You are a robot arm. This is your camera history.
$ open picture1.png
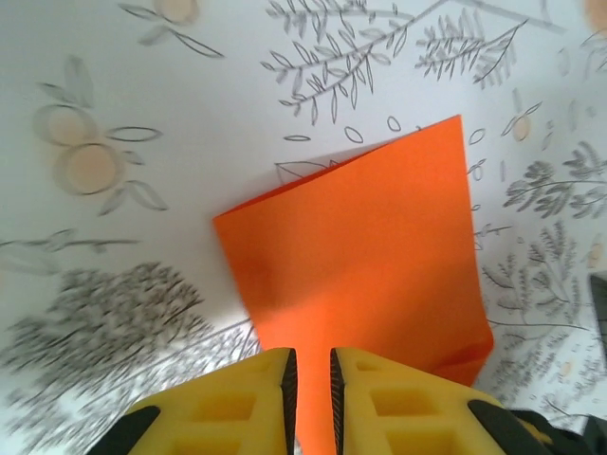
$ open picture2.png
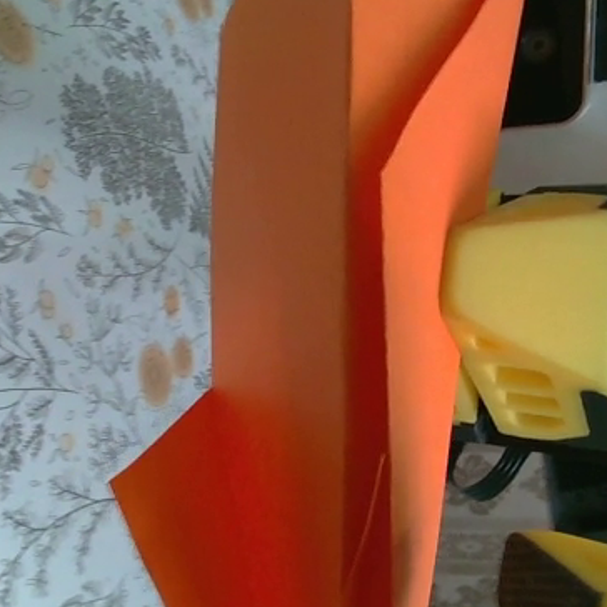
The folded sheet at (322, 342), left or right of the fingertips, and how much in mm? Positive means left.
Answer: -13
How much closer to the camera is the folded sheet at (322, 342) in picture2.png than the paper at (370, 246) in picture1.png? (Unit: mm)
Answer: 23
